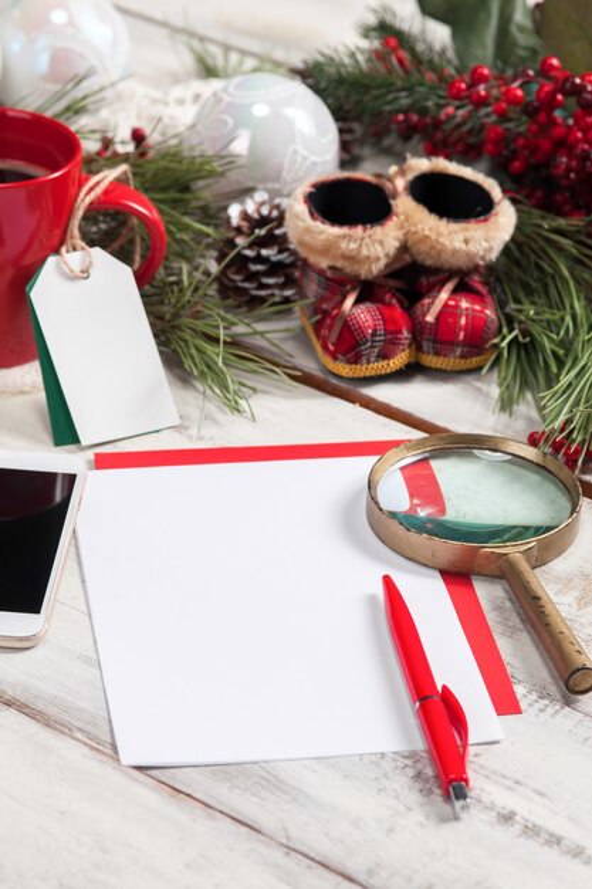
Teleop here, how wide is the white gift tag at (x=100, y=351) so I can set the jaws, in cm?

I'd say 5.2 centimetres.

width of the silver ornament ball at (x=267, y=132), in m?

It measures about 0.077 metres.

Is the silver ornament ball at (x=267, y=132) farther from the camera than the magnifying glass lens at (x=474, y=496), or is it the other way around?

The silver ornament ball is deeper.

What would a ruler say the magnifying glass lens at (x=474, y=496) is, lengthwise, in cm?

8.2 centimetres.

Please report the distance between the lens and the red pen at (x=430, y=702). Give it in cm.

Its depth is about 66.8 centimetres.

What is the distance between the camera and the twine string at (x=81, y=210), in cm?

The twine string at (x=81, y=210) sits about 80.5 centimetres away.

